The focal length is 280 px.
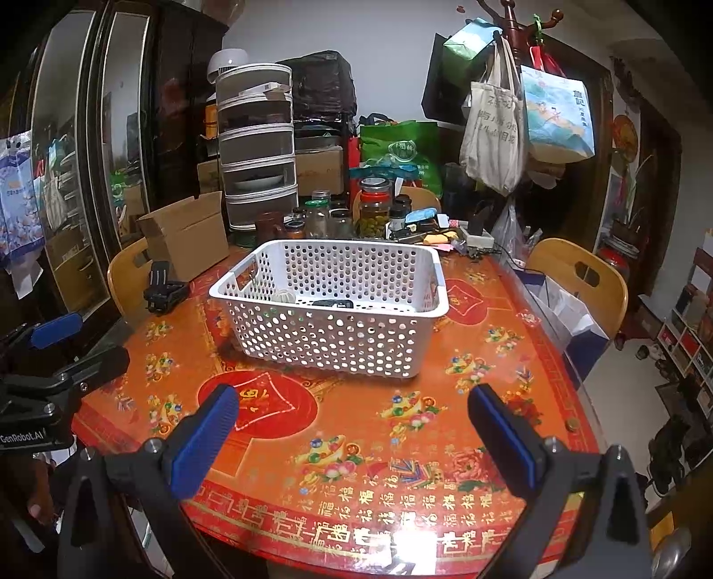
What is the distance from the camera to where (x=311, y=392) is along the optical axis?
1.163ft

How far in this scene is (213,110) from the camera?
991mm

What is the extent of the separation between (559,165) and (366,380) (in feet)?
3.27

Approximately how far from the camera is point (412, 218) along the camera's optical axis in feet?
2.60

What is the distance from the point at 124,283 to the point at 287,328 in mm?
644

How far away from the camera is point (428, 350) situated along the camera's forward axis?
415mm

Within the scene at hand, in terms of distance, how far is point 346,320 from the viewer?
0.30 metres

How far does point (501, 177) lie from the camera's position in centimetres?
76.3

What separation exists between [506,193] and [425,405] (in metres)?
0.82

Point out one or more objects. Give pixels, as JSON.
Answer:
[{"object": "laden coat rack", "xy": [508, 26]}]

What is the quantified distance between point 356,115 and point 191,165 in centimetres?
92.1

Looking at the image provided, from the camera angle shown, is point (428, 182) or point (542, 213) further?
point (428, 182)

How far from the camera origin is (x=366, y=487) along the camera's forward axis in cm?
24.2

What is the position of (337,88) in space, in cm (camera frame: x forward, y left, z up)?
(93.0, 7.1, 96.3)

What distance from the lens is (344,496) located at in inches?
9.16

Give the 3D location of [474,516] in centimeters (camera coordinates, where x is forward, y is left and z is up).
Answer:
(19.8, -12.4, -21.5)

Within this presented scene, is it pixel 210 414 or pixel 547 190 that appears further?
pixel 547 190

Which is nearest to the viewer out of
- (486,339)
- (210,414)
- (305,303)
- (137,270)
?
(210,414)
